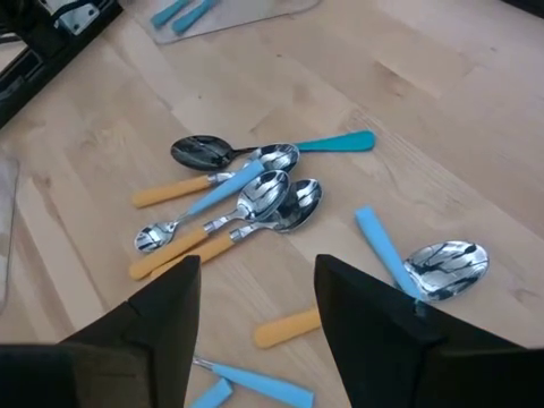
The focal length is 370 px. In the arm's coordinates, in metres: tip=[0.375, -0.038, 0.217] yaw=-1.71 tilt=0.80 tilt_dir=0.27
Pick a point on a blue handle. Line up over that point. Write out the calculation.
Blue handle: at (354, 142)
Where the gripper would land: (337, 315)
Gap right in the picture: about 0.033 m
Gap up in the picture: about 0.157 m
Picture right, in the arm's axes = (cos(yaw), sin(yaw)) = (cos(-1.71), sin(-1.71)) = (-0.139, -0.990)
Picture up, in the arm's axes = (-sin(yaw), cos(yaw)) = (0.990, -0.139)
Move = gap right * picture right + gap up * picture up = 0.033 * (-0.139, -0.990) + 0.157 * (0.990, -0.139) = (0.151, -0.054) m
Target = tip + move = (0.375, -0.038) + (0.151, -0.054) = (0.526, -0.092) m
Distance to move = sqrt(0.151^2 + (-0.054)^2) = 0.160 m
Lined up before moving (within 0.02 m)? 0.160 >= 0.02, so no
